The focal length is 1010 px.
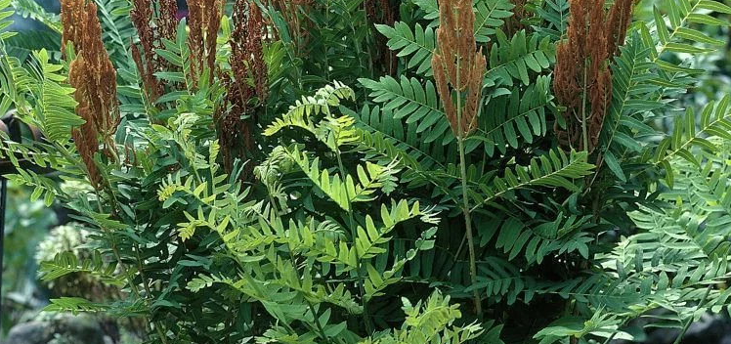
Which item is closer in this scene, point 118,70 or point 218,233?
point 218,233

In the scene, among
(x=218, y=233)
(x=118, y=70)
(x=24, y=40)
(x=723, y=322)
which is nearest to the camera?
(x=218, y=233)

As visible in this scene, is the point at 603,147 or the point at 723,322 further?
the point at 723,322

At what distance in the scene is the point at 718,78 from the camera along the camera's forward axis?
16.8ft

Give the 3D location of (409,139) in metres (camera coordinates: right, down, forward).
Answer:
(0.07, -0.05, 1.55)

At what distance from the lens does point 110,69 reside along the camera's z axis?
150 cm

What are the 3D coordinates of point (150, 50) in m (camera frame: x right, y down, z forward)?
(-0.35, -0.20, 1.64)

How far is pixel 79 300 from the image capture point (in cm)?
150

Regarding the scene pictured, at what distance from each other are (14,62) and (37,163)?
0.59 feet

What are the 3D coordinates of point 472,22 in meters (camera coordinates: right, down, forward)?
(0.14, -0.20, 1.33)

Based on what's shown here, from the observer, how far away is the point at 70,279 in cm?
342

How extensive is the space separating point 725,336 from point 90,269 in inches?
157

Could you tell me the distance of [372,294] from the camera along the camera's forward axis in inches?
54.8

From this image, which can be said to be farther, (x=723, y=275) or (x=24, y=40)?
(x=24, y=40)

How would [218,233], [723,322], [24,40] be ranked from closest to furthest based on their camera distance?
[218,233] → [24,40] → [723,322]

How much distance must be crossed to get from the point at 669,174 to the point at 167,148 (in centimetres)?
76

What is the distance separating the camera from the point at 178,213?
1.52 meters

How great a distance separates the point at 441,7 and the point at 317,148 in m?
0.40

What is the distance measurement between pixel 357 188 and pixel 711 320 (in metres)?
3.74

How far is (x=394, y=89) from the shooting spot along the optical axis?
1491 millimetres

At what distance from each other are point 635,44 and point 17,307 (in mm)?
3566

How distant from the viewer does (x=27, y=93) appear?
172 cm

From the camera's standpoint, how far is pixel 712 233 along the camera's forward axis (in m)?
1.70
